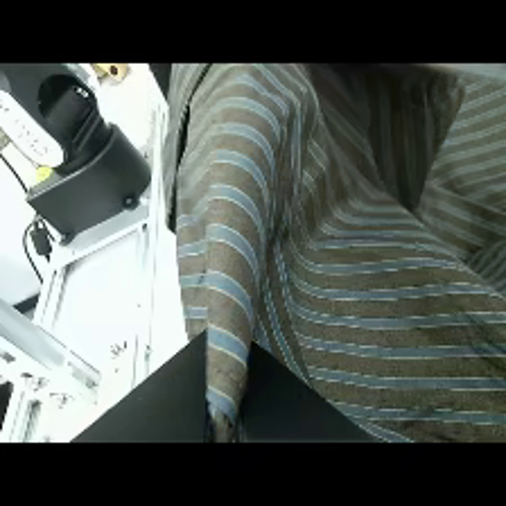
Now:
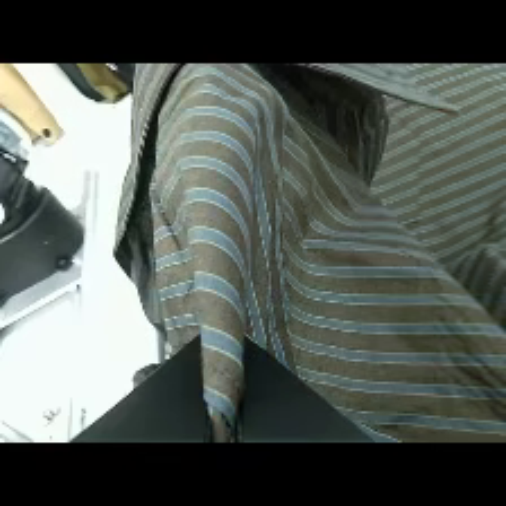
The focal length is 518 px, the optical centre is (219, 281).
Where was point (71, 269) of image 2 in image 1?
[138, 209]
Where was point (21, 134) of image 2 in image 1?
[89, 71]
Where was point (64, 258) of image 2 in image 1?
[131, 197]
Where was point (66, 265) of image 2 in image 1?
[133, 204]
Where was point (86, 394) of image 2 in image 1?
[152, 331]
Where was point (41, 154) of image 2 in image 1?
[109, 91]
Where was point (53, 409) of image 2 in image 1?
[119, 344]
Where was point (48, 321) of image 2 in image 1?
[115, 259]
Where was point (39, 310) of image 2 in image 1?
[106, 248]
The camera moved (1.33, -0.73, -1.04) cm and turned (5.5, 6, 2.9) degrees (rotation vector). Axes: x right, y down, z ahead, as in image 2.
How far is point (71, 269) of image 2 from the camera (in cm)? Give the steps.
In image 1: (138, 209)
Lens distortion: small
Without the rotation = (138, 209) rotated by (-5.5, -6, -2.9) degrees = (80, 264)
Parallax in x = 80 − 71 = 9 px, too small to triangulate
Depth by eye ≈ 66.5 cm
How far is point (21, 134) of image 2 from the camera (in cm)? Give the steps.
In image 1: (89, 71)
Lens distortion: small
Without the rotation = (89, 71) rotated by (-5.5, -6, -2.9) degrees = (26, 129)
Parallax in x = 26 − 21 = 5 px, too small to triangulate
Depth by eye ≈ 111.2 cm
